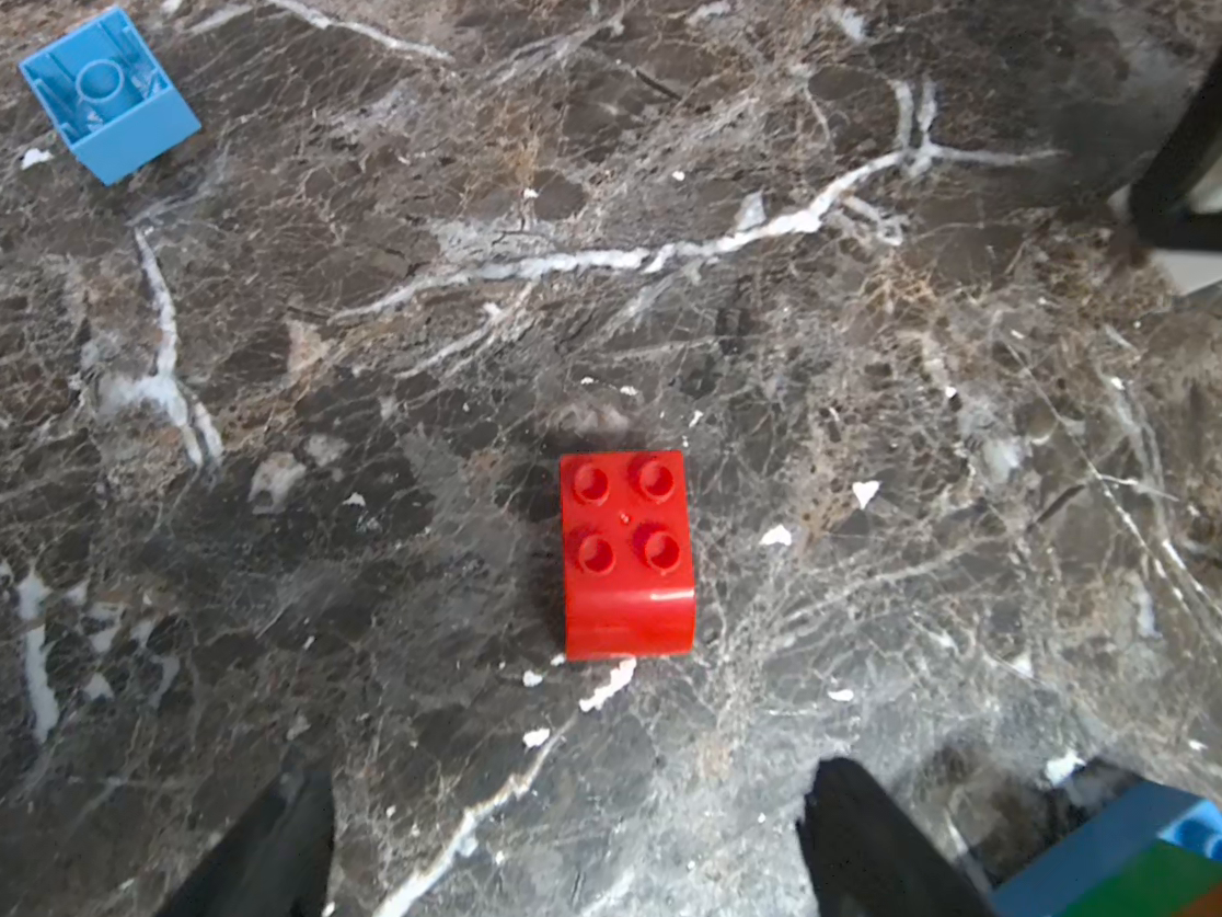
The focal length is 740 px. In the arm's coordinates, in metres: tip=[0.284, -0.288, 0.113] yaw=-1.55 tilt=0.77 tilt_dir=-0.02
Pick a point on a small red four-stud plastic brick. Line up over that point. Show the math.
Small red four-stud plastic brick: at (624, 551)
Going straight down, the gripper lands at: (542, 708)
Offset right in the picture ~ 0.019 m
Offset up in the picture ~ 0.036 m
Picture right, in the arm's axes = (cos(yaw), sin(yaw)) = (cos(-1.55), sin(-1.55)) = (0.021, -1.000)
Picture up, in the arm's axes = (-sin(yaw), cos(yaw)) = (1.000, 0.021)
Move = offset right * picture right + offset up * picture up = 0.019 * (0.021, -1.000) + 0.036 * (1.000, 0.021) = (0.036, -0.018) m
New position = tip + move = (0.284, -0.288) + (0.036, -0.018) = (0.320, -0.306) m
Distance to move = sqrt(0.036**2 + (-0.018)**2) = 0.040 m
Lined up already (within 0.02 m)? 0.040 >= 0.02, so no
